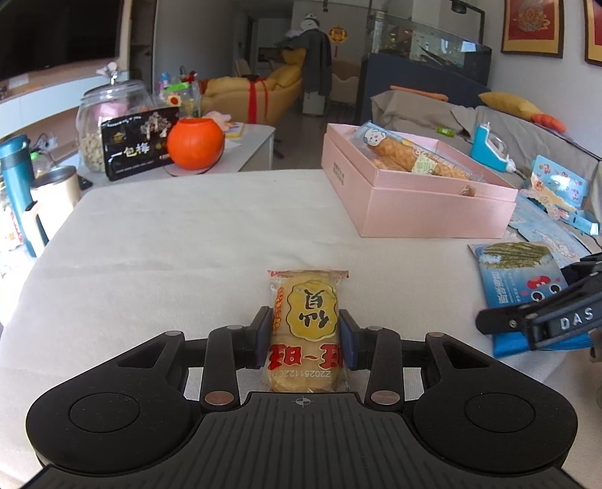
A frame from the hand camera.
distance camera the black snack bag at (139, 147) Around 64.1 cm
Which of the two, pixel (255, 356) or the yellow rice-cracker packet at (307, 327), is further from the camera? The yellow rice-cracker packet at (307, 327)
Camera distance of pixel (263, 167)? Around 106.4 cm
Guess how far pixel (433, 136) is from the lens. Around 132.4 cm
